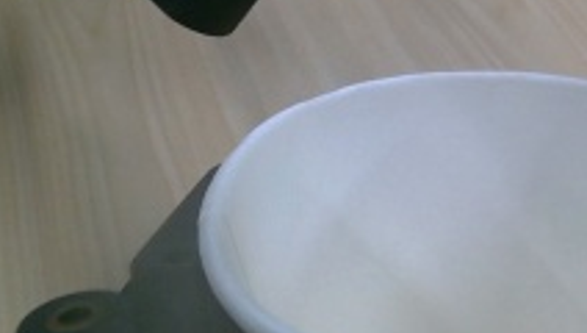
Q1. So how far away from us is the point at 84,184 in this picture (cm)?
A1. 22.6 cm

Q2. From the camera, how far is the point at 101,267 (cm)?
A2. 20.6 cm

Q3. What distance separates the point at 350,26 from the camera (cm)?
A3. 27.0 cm

